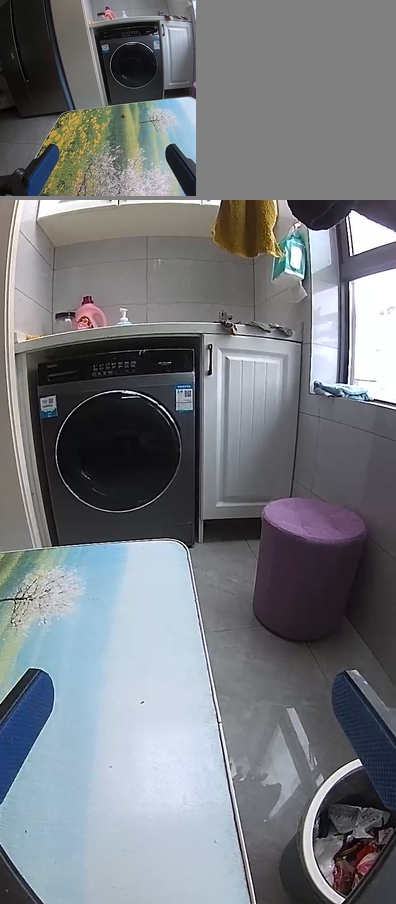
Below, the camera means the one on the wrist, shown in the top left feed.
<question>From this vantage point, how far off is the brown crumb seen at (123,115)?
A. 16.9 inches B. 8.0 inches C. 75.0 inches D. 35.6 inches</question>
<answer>A.</answer>
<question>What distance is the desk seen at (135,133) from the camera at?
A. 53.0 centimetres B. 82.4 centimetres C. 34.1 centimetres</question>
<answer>C.</answer>
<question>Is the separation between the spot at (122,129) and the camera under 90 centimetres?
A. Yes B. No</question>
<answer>A.</answer>
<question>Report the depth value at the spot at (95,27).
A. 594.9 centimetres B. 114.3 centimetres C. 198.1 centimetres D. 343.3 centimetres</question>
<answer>B.</answer>
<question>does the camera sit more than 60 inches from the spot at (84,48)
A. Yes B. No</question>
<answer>B.</answer>
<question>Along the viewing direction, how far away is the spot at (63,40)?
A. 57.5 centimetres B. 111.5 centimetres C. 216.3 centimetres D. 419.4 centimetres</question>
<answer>B.</answer>
